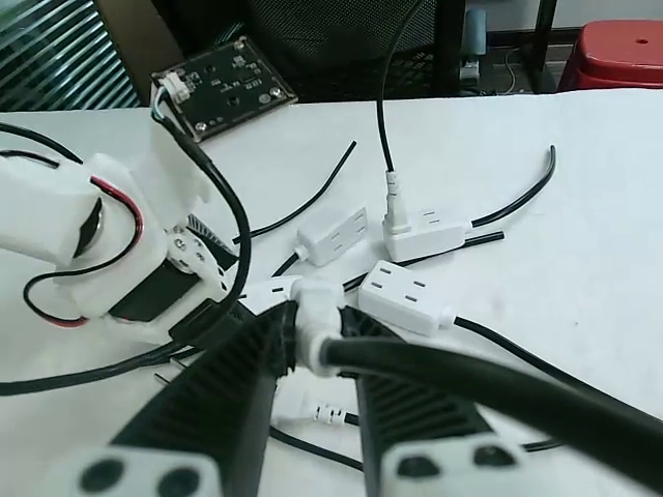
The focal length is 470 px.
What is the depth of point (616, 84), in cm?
92.8
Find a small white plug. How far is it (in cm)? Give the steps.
Position in the image: (325, 237)
Edges: (298, 257), (363, 208)
Apparent span = sqrt((363 - 298)^2 + (257 - 208)^2) = 81 px
Real span: about 5.2 cm
Depth = focal length * real span / apparent span = 470 * 5.2 / 81 = 30.2 cm
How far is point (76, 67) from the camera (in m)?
0.96
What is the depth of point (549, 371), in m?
0.24
